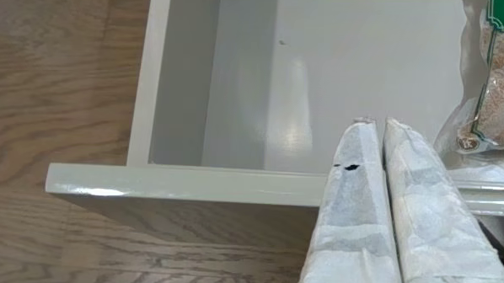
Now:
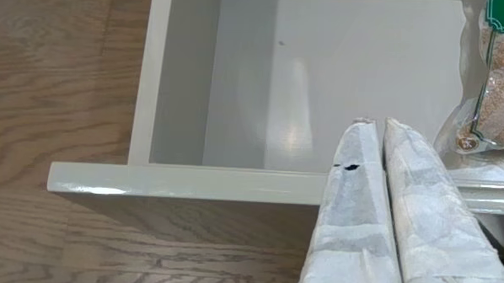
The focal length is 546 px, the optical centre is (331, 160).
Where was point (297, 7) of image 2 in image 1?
[298, 6]
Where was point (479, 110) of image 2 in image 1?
[479, 110]
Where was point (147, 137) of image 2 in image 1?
[146, 137]
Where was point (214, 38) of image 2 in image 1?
[214, 37]
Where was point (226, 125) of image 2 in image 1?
[225, 125]
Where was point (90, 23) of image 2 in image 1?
[89, 21]
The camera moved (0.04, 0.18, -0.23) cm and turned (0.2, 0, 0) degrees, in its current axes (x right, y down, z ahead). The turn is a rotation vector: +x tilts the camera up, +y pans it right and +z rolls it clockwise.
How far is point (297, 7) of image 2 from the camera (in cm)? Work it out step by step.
Same point in image 1: (298, 6)
Lens distortion: small
With the camera's turn undone = (298, 6) rotated by (-0.2, 0, 0) degrees = (298, 8)
Disparity in x = 298 - 297 = 1 px, too small to triangulate
Depth by eye ≈ 61.1 cm
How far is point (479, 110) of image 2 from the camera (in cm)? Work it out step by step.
Same point in image 1: (479, 110)
Lens distortion: small
With the camera's turn undone = (479, 110) rotated by (-0.2, 0, 0) degrees = (479, 112)
Disparity in y = 112 - 110 = 2 px, too small to triangulate
Depth by eye ≈ 54.2 cm
